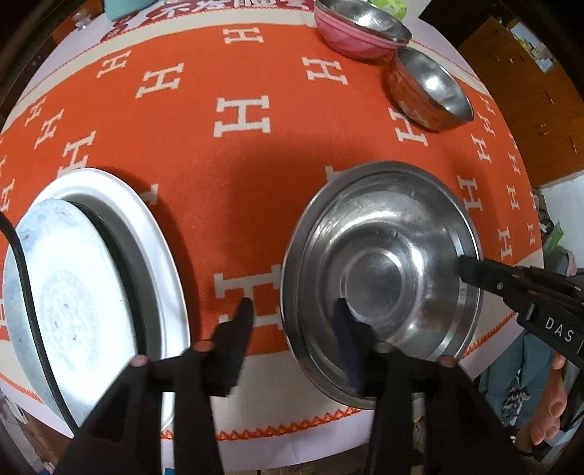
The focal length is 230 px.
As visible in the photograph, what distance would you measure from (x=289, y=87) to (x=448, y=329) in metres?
0.252

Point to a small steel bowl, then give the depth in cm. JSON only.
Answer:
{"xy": [431, 95], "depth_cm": 13.7}

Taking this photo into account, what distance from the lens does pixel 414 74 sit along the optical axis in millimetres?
164

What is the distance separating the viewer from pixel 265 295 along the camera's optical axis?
5.87 inches

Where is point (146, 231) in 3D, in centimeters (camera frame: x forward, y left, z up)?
(12.1, 9.0, 1.0)

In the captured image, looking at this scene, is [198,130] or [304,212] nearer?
[304,212]

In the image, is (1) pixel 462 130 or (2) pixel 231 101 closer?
(2) pixel 231 101

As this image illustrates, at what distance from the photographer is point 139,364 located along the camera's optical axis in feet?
0.200

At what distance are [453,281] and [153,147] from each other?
0.264 meters

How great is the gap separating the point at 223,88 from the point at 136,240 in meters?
0.153

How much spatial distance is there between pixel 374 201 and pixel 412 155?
0.341 ft

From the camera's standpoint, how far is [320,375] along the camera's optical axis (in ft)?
0.333

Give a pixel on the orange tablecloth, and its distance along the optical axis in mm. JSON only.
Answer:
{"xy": [233, 171], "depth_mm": 155}

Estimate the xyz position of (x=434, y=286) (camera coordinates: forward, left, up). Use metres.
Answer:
(0.155, -0.118, -0.032)

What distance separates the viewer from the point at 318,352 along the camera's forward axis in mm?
117

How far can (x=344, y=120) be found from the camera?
18.1cm

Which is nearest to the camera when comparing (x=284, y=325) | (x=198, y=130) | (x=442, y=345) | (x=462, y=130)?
(x=284, y=325)

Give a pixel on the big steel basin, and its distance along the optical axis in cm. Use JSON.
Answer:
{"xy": [383, 281], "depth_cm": 16.4}

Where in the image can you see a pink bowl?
(350, 35)

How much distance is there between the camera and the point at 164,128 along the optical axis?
0.149 m

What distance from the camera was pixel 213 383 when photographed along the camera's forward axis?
2.43 inches

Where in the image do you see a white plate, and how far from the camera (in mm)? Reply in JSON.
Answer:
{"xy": [157, 255], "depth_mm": 121}
